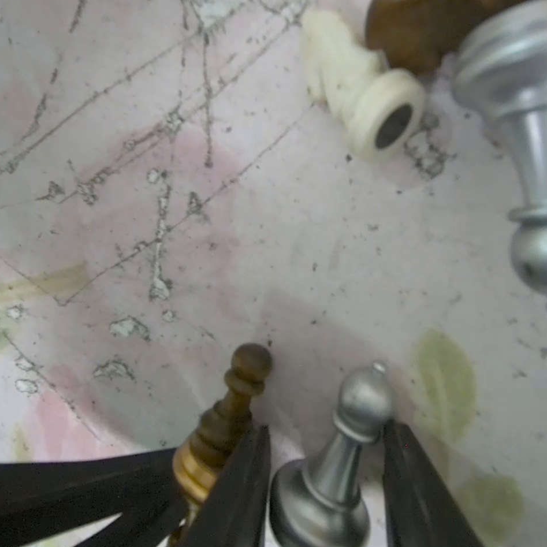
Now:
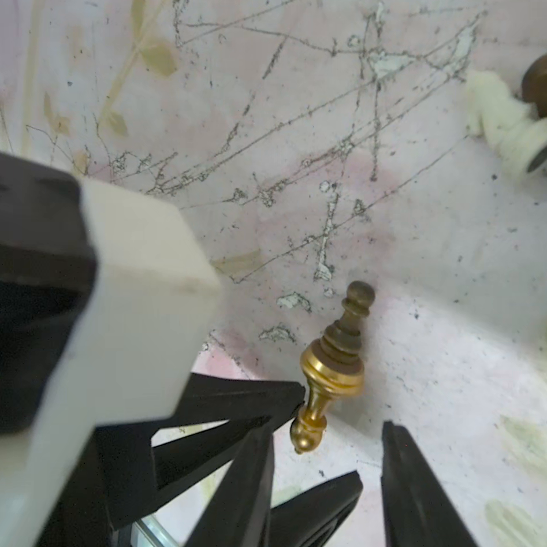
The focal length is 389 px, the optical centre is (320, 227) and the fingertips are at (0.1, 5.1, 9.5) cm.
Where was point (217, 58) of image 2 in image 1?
[14, 6]
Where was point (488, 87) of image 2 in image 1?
[328, 32]
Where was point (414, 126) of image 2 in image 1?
[251, 92]
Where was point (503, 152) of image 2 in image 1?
[345, 118]
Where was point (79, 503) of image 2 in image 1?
out of view
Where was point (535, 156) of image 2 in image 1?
[382, 122]
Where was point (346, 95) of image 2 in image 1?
[169, 51]
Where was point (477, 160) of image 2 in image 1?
[328, 136]
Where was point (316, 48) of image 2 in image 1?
out of view
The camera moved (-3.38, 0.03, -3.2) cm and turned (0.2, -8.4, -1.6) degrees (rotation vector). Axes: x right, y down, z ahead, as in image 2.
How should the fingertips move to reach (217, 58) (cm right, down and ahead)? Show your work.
In image 1: (14, 6)
Lens distortion: small
With the camera's turn undone = (14, 6) rotated by (-0.2, 8.4, 1.6) degrees = (103, 21)
Shift in x = 103 - 217 = -114 px
Pixels from centre = 103 - 320 = -217 px
Depth = (focal length * move right - pixels from centre * move ahead) / shift = (389 * (-3.38) - (-217) * (-3.2)) / (-114) = (-1314.82 - 694.4) / (-114) = -2009.22 / (-114) = 17.6 cm
Right of the camera ~ -4.6 cm
Down from the camera ~ -7.1 cm
Offset = (right, down, depth) - fingertips = (-4.6, -7.1, 17.6) - (0.1, 5.1, 9.5) = (-4.7, -12.2, 8.1) cm
Between the fingers? no
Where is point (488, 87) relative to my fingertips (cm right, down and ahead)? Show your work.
In image 1: (328, 32)
Lens distortion: small
With the camera's turn undone = (328, 32) rotated by (-0.2, 8.4, 1.6) degrees = (391, 32)
Shift in x = 391 - 488 = -97 px
Pixels from centre = 391 - 320 = 71 px
Depth = (focal length * move right - pixels from centre * move ahead) / shift = (389 * (-3.38) - 71 * (-3.2)) / (-97) = (-1314.82 - (-227.2)) / (-97) = -1087.62 / (-97) = 11.2 cm
Right of the camera ~ 4.8 cm
Down from the camera ~ -3.7 cm
Offset = (right, down, depth) - fingertips = (4.8, -3.7, 11.2) - (0.1, 5.1, 9.5) = (4.7, -8.8, 1.7) cm
Between the fingers? no
